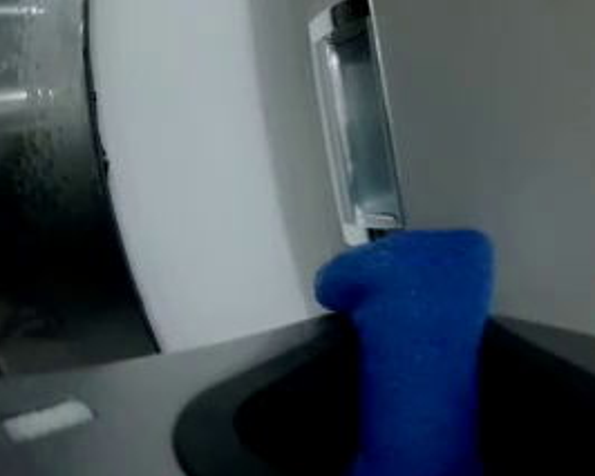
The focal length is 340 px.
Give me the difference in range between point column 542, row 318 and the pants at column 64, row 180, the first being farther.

not in frame

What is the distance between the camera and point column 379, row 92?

4.5 in

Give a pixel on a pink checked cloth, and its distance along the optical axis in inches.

not in the image

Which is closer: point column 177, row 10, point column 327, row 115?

point column 327, row 115

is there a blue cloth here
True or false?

true

